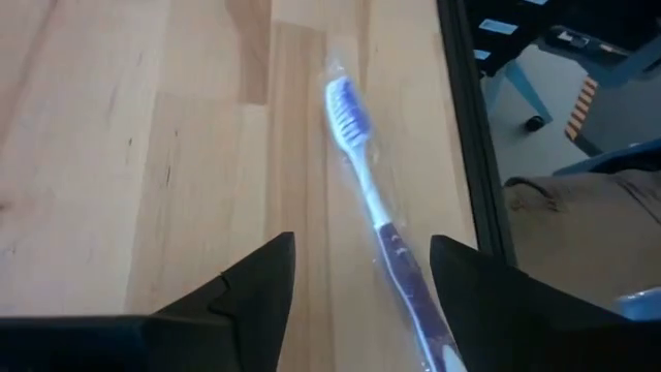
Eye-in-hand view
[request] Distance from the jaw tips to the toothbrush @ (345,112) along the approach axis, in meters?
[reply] 0.044
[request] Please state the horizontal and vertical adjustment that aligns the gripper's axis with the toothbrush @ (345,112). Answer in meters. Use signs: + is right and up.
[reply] (-0.005, 0.038)
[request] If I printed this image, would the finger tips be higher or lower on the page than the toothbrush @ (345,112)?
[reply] lower
